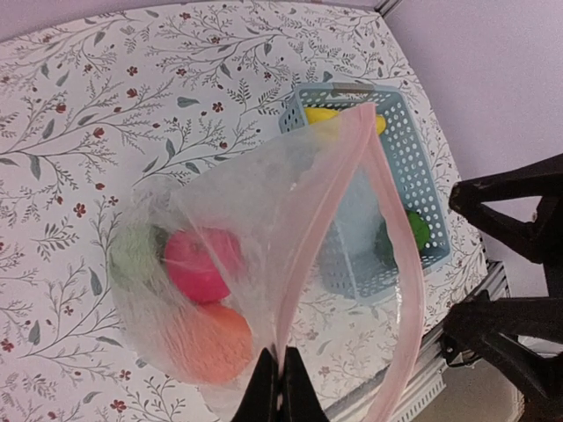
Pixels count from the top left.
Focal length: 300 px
Operator: how far forward along the tool axis is the basket near (353, 272) relative to the finger tips
Report lengths in cm.
Robot: 28.2 cm
Operator: distance left right from fingers to the basket near (353, 272) in cm?
Robot: 10.8 cm right
